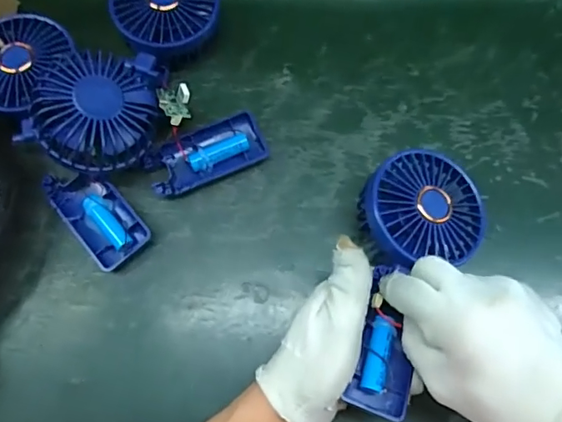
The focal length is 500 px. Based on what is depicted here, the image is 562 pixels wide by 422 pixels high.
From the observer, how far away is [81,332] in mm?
376

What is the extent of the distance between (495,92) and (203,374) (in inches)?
13.19

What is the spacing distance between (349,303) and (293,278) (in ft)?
0.307

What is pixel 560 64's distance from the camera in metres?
0.434

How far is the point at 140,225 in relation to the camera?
38.9cm

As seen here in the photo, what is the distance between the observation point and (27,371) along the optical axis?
1.209 feet

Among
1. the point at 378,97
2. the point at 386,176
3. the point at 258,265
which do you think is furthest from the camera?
the point at 378,97

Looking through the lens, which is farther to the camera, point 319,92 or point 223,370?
point 319,92

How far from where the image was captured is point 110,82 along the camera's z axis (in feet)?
1.201

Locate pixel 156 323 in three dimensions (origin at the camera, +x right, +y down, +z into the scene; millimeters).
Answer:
(-95, 85, 380)

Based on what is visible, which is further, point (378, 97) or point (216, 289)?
point (378, 97)

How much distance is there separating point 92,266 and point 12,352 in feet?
0.274

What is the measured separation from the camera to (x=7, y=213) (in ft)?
1.213

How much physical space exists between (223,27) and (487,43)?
0.768ft

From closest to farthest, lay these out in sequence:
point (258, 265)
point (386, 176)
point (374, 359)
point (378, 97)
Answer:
point (374, 359) < point (386, 176) < point (258, 265) < point (378, 97)

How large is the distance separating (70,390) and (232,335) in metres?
0.123

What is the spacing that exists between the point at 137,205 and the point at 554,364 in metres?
0.302

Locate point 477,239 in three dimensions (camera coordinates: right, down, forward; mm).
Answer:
(138, 20, 353)

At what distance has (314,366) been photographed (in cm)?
29.0

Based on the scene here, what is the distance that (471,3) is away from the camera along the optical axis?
0.458 meters

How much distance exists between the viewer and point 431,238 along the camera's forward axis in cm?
34.4

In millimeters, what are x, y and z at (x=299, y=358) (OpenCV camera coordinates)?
(11, 87, 295)
